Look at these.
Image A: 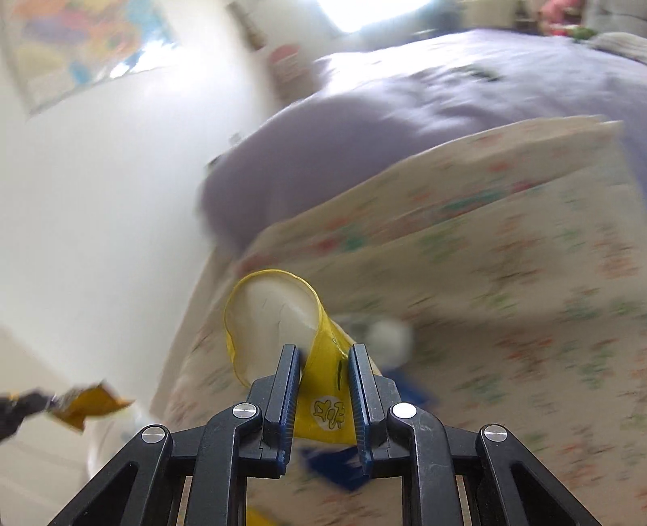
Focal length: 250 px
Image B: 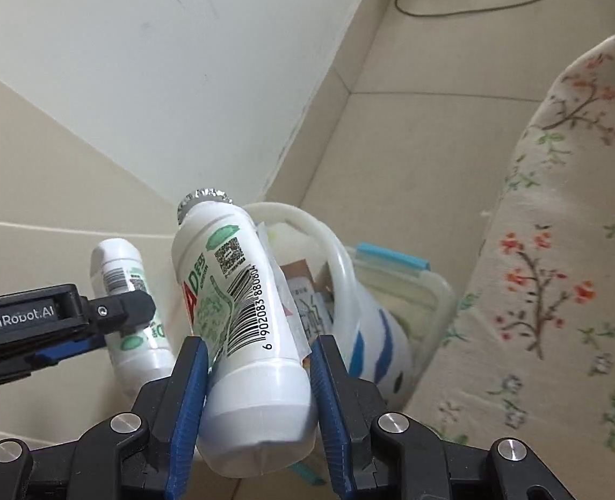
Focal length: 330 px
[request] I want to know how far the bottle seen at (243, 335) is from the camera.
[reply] Around 11.7 cm.
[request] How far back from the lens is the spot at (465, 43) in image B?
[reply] It's 64.7 cm away.
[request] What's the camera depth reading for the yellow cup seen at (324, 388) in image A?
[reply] Roughly 10.9 cm from the viewpoint.
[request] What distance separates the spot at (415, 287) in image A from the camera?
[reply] Approximately 25.7 cm.
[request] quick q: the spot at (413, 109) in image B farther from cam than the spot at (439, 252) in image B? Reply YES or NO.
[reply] YES
